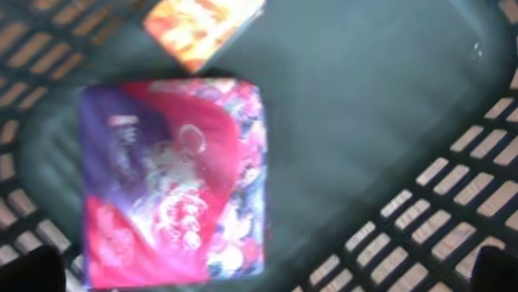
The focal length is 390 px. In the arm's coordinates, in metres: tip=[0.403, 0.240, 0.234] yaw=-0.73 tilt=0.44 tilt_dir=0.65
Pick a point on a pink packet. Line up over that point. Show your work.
Pink packet: pixel (174, 180)
Going straight down, the gripper lands at: (238, 178)
Error right in the image ≈ -0.040 m
Error up in the image ≈ -0.001 m
Image right, in the arm's axes = (cos(yaw), sin(yaw)) = (cos(-0.73), sin(-0.73)) = (0.745, -0.667)
Image up, in the arm's axes = (-sin(yaw), cos(yaw)) = (0.667, 0.745)
Move = error right × image right + error up × image up = -0.040 × (0.745, -0.667) + (-0.001) × (0.667, 0.745) = (-0.030, 0.026) m
Goal = tip + move = (0.403, 0.240) + (-0.030, 0.026) = (0.373, 0.266) m
Distance to move = √((-0.030)² + 0.026²) = 0.040 m
Lined up already (within 0.02 m)? 0.040 ≥ 0.02, so no
